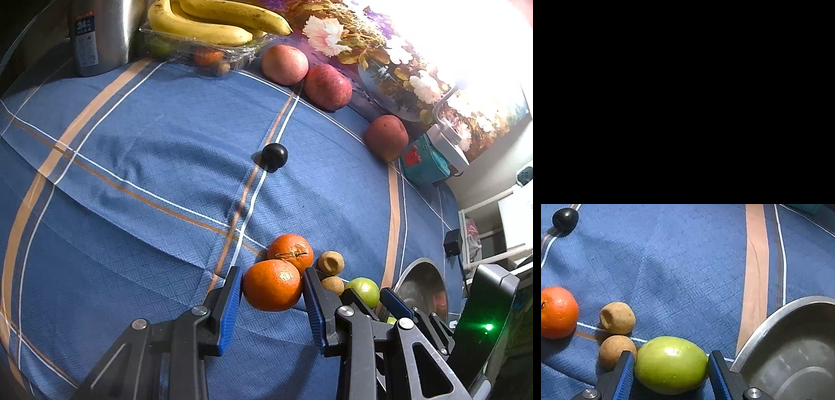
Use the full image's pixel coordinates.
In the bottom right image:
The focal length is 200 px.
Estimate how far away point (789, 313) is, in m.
0.133
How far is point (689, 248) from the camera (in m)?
0.178
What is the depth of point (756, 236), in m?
0.192
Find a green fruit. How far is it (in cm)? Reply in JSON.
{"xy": [671, 365], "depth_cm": 11.2}
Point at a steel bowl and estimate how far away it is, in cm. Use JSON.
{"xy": [817, 341], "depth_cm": 15.8}
